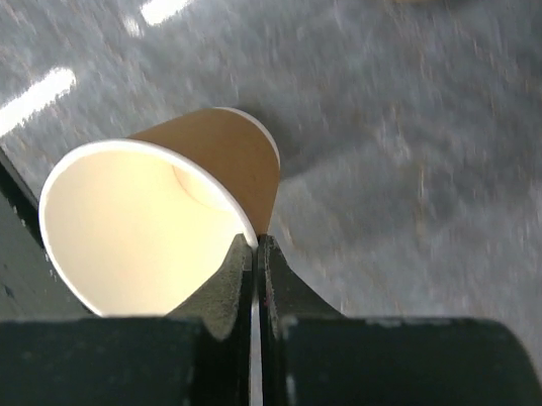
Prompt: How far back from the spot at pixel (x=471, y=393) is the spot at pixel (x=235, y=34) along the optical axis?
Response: It's 17.7 cm deeper.

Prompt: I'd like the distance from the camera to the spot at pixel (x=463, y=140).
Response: I'd say 20.6 cm.

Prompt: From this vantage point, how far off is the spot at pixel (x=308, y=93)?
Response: Looks like 21.3 cm.

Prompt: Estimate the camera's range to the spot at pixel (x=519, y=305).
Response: Its depth is about 23.7 cm.

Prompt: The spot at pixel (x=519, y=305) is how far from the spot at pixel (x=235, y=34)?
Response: Looks like 22.7 cm.

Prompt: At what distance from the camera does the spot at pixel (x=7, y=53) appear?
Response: Depth: 24.4 cm.

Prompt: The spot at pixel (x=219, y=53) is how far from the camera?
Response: 21.5 cm.

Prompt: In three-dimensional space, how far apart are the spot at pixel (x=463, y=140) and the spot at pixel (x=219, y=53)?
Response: Looks like 13.8 cm.

